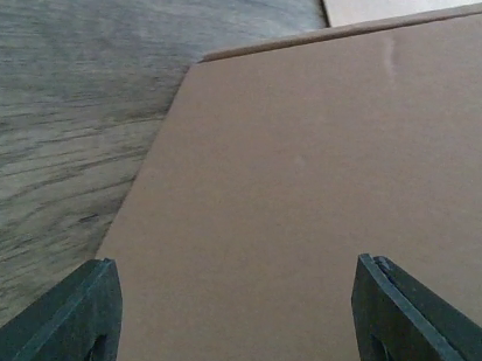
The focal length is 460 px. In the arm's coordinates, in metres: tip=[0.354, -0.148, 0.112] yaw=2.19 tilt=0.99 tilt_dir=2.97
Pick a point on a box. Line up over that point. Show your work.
Box: at (428, 140)
Where the gripper would land: (29, 253)
Offset right in the image ≈ 0.060 m
Offset up in the image ≈ 0.034 m
Image right, in the arm's axes = (cos(yaw), sin(yaw)) = (cos(2.19), sin(2.19)) = (-0.580, 0.814)
Image up, in the arm's axes = (-sin(yaw), cos(yaw)) = (-0.814, -0.580)
Move = offset right × image right + offset up × image up = 0.060 × (-0.580, 0.814) + 0.034 × (-0.814, -0.580) = (-0.062, 0.029) m
Goal = tip + move = (0.354, -0.148) + (-0.062, 0.029) = (0.292, -0.119) m
Distance to move = √((-0.062)² + 0.029²) = 0.068 m
Lined up before the move (within 0.02 m)? 0.068 ≥ 0.02, so no
